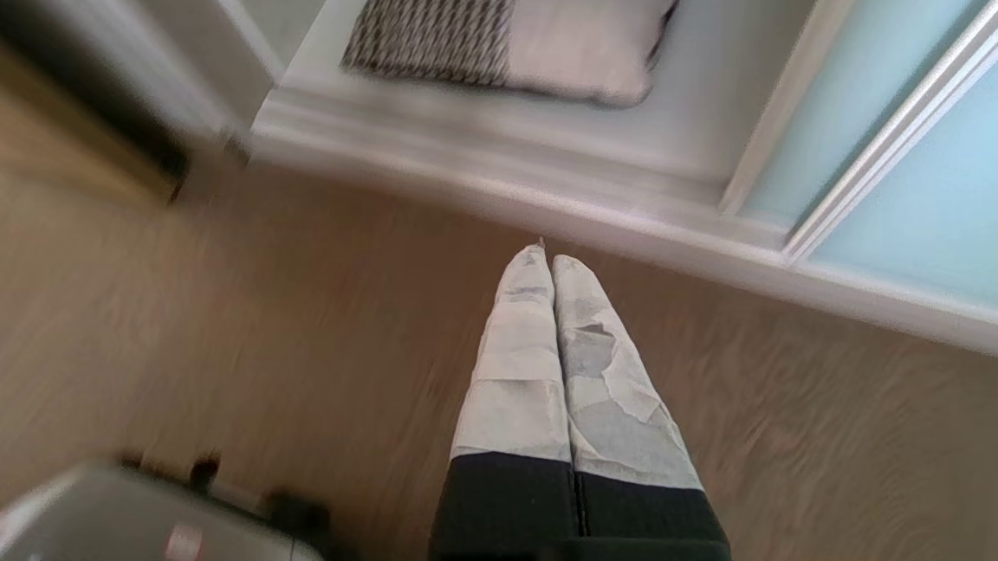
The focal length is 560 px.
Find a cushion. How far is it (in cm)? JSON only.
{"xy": [560, 40], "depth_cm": 66.7}
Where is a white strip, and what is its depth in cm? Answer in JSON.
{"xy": [923, 109], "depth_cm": 40.4}
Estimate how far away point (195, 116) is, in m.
0.807
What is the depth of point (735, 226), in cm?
69.2
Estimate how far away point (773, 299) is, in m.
0.727
